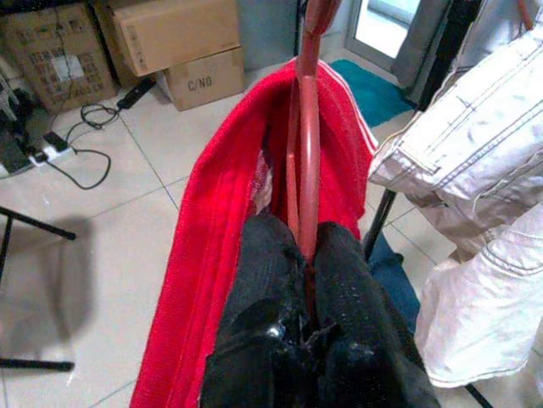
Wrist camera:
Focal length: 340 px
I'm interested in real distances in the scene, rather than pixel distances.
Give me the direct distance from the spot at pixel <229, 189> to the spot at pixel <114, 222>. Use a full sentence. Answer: Measured point to point, the spot at pixel <229, 189> and the spot at pixel <114, 222> are 1.076 m apart.
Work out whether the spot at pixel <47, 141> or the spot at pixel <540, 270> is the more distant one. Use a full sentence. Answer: Depth comparison of the spot at pixel <47, 141> and the spot at pixel <540, 270>: the farther is the spot at pixel <47, 141>.
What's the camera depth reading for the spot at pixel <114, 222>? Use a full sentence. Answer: The range from the camera to the spot at pixel <114, 222> is 1.089 m.
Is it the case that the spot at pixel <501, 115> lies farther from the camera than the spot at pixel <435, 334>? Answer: No
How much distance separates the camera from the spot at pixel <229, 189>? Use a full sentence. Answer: Looking through the camera, the spot at pixel <229, 189> is about 0.134 m away.
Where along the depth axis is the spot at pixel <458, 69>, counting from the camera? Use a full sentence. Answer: Seen from the camera, the spot at pixel <458, 69> lies at a depth of 0.465 m.
